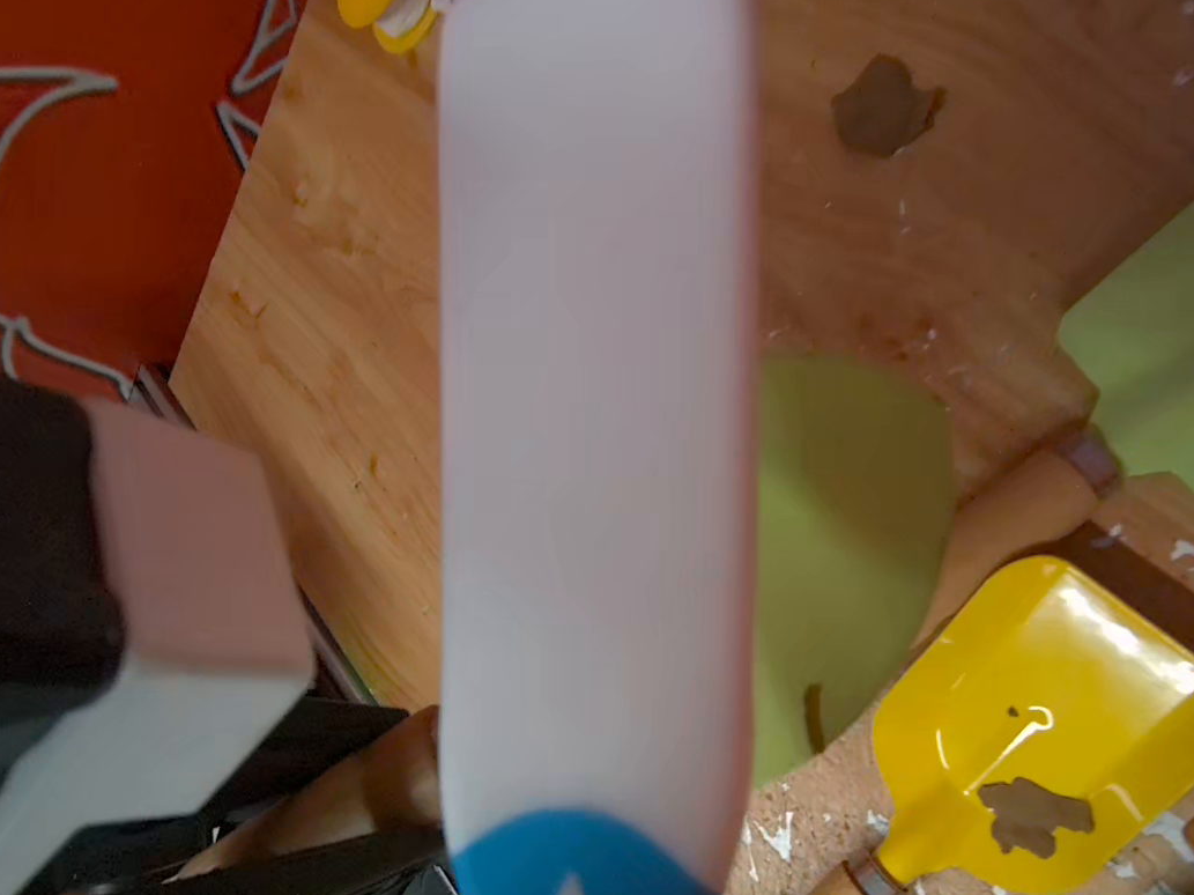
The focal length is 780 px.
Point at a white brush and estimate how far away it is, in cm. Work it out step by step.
Position in the image: (592, 364)
Edge pixels: (443, 600), (755, 602)
Span in pixels = sqrt((755 - 443)^2 + (602 - 600)^2) = 312 px
Actual span ≈ 2.9 cm
Depth = focal length * actual span / span in pixels = 780 * 2.9 / 312 = 7.2 cm
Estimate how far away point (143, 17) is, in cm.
46.0
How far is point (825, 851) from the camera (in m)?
0.27
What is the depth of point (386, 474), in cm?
41.4
